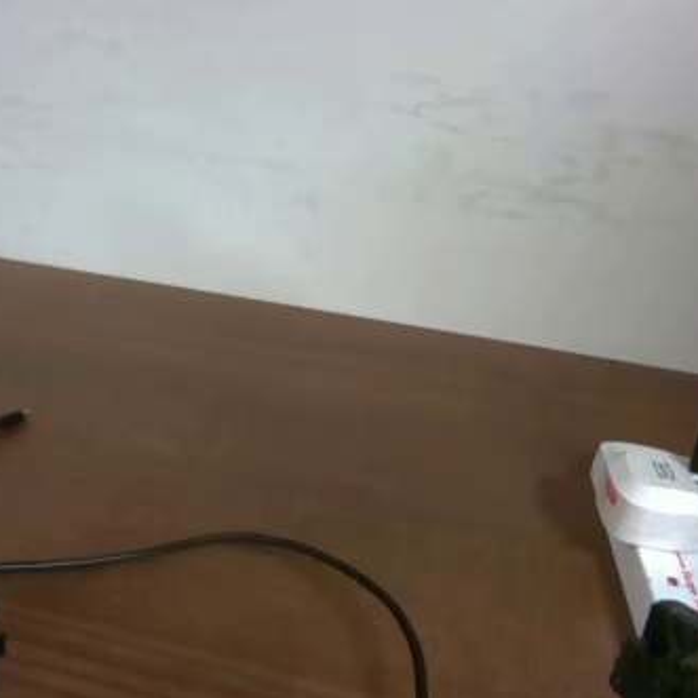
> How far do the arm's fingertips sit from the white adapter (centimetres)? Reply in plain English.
The gap is 30 centimetres.
